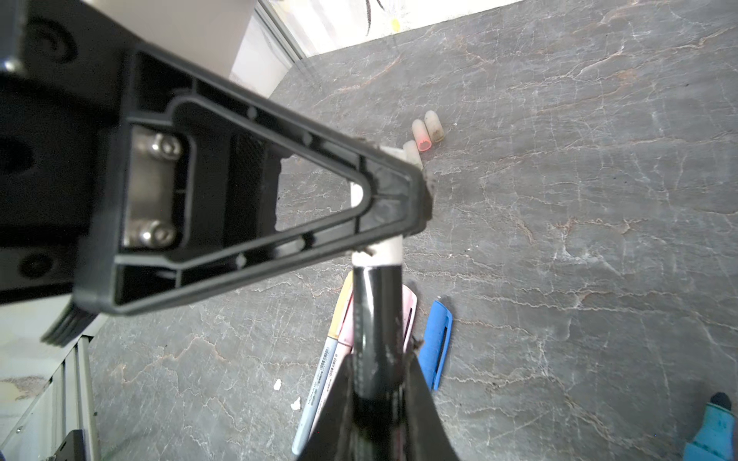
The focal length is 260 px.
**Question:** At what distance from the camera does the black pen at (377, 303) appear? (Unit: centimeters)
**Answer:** 7.3

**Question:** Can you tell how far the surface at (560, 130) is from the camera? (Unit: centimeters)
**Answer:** 22.8

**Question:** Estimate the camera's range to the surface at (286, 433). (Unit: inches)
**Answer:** 8.6

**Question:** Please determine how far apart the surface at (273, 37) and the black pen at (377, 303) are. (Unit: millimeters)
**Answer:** 747

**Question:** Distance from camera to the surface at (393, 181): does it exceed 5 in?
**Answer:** no

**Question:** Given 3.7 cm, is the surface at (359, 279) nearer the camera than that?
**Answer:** no

